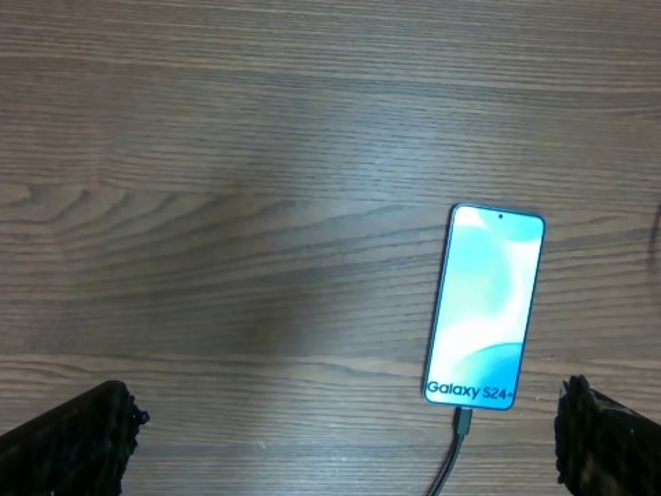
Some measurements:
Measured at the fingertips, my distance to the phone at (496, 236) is 0.275 m.
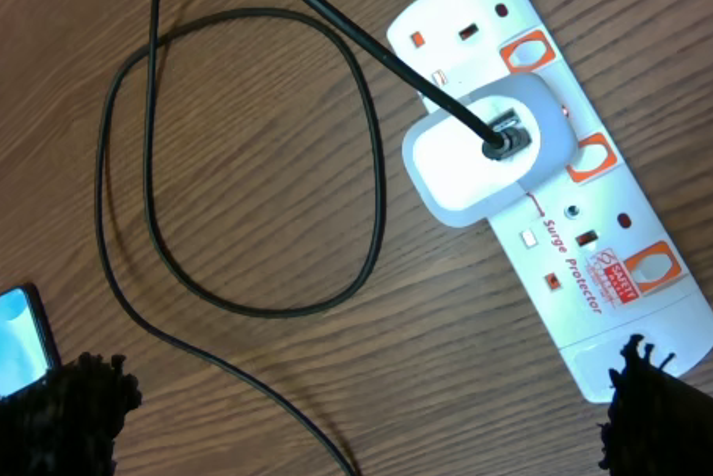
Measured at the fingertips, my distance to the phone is 0.420 m.
